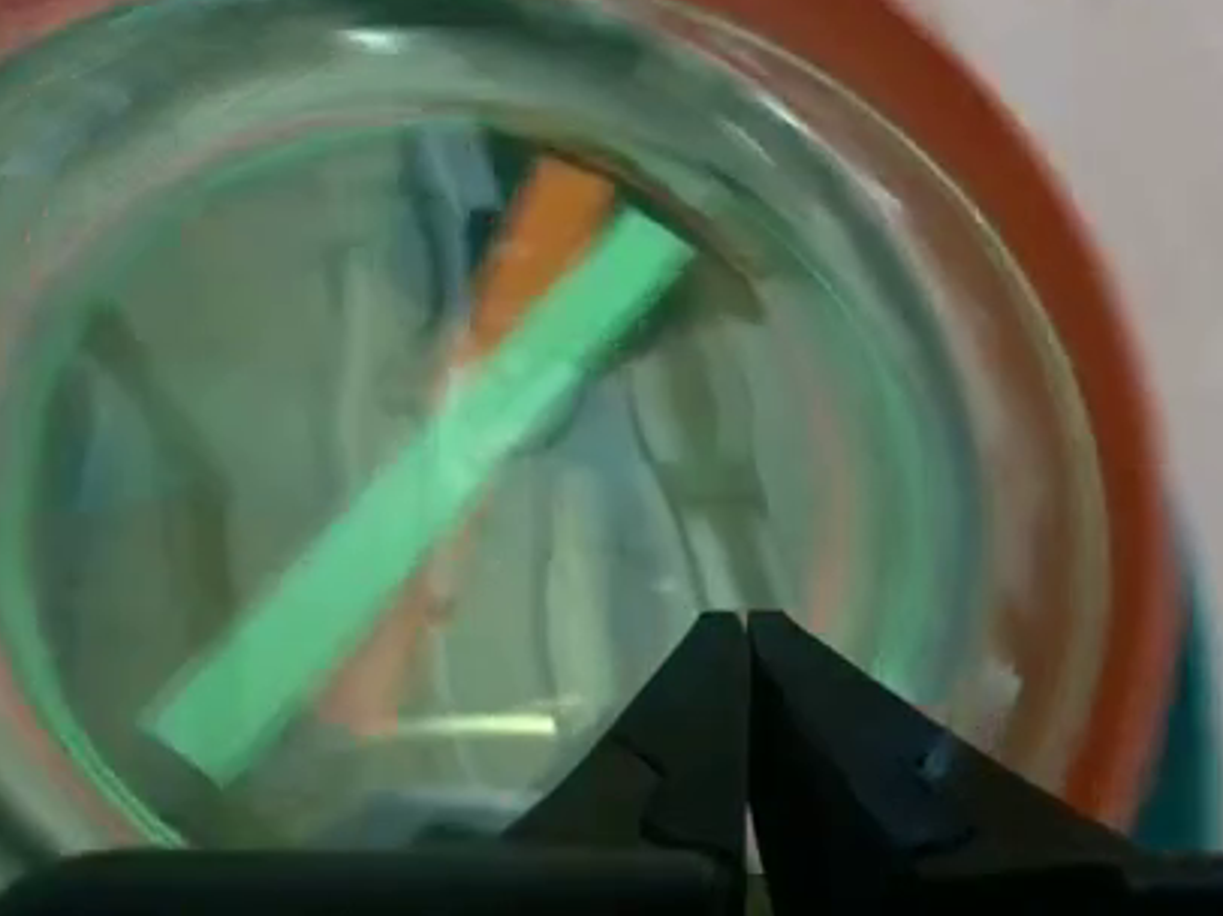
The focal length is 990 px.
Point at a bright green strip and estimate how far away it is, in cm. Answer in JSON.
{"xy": [227, 706], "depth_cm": 12.6}
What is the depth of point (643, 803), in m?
0.065
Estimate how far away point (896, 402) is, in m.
0.152
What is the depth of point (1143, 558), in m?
0.138
